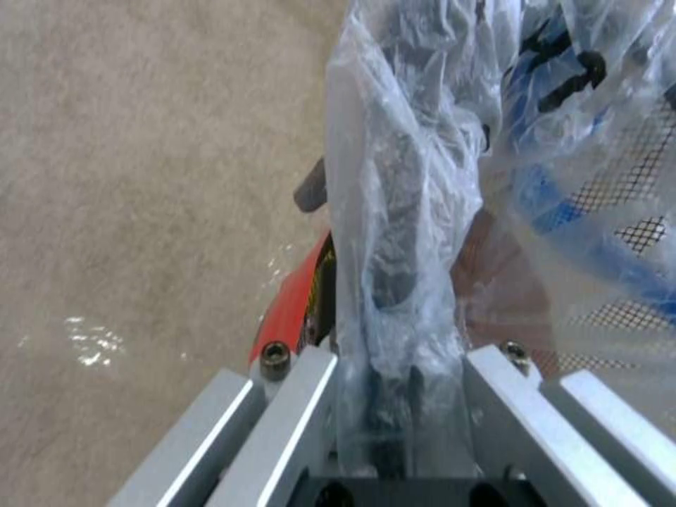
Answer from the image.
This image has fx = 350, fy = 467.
Input: Camera-to-point (617,427) range in cm?
Output: Its depth is about 6.5 cm.
Input: Does point (189,436) sit beyond the 4.4 cm mark from the camera? Reply YES or NO.
Output: YES
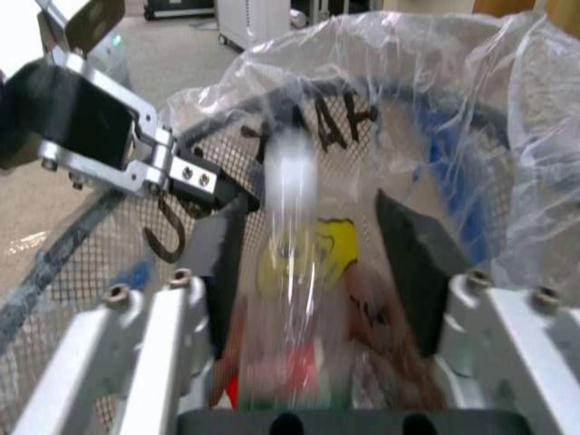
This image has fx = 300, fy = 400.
Input: Camera-to-point (85,122) range in cm?
Output: Its depth is about 13.8 cm.
Input: Does point (35,28) sit beyond the 20 cm mark from the camera? Reply YES or NO.
Output: NO
